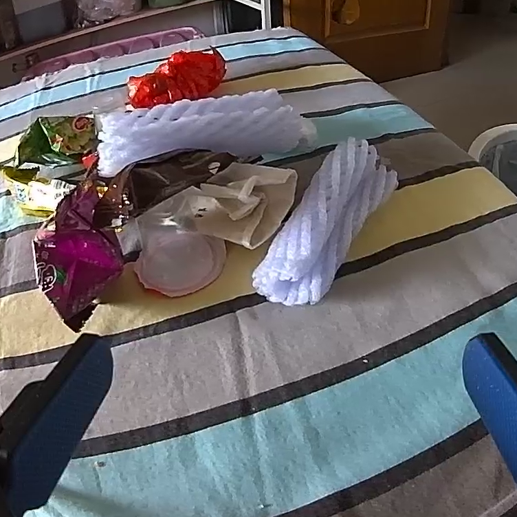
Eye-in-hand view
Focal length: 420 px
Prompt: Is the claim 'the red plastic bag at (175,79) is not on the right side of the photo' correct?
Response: yes

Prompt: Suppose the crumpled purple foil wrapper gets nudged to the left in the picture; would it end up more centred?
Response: no

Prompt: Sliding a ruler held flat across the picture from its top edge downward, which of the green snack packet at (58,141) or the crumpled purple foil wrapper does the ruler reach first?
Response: the green snack packet

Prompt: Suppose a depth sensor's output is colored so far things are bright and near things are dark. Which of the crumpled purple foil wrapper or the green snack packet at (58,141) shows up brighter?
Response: the green snack packet

